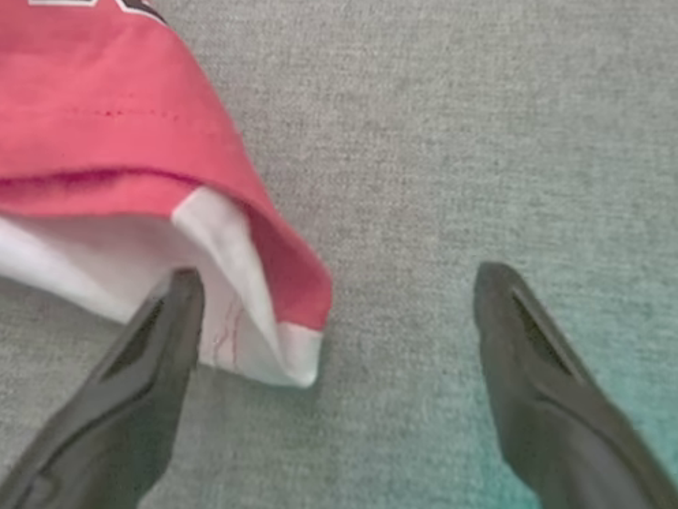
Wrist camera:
I need to know which of the spot at (397, 358) and the spot at (540, 124) is farther from the camera. Reply in plain English.
=> The spot at (540, 124) is the more distant one.
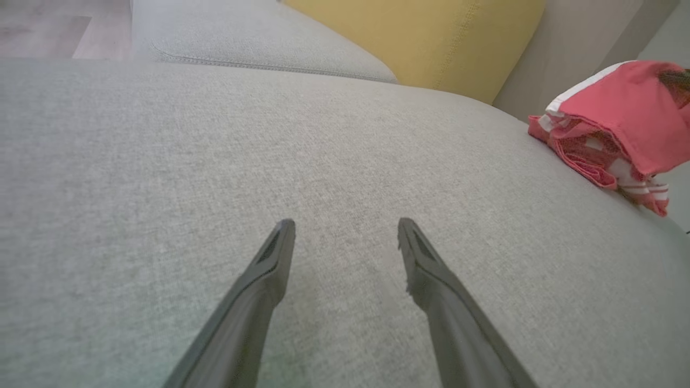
I need to know which of the spot at (448, 35) and the spot at (341, 130) is farther from the camera. Reply in plain English.
=> The spot at (448, 35) is the more distant one.
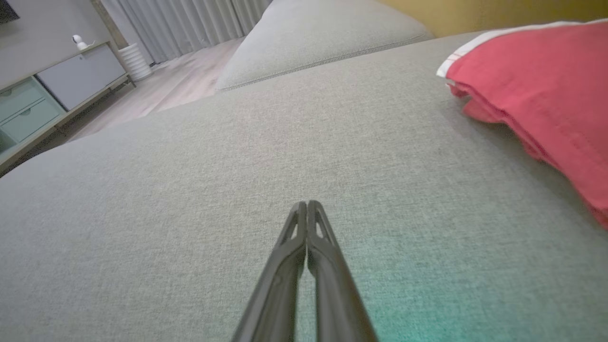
I need to know which of the spot at (432, 207) and the spot at (145, 109) is farther from the camera. Reply in plain English.
=> The spot at (145, 109) is the more distant one.
